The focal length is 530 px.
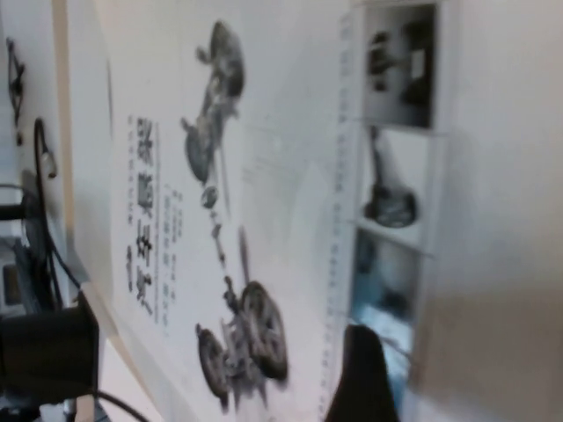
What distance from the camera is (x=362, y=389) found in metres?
0.087

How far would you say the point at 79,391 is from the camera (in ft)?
1.783

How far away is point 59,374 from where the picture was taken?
535mm
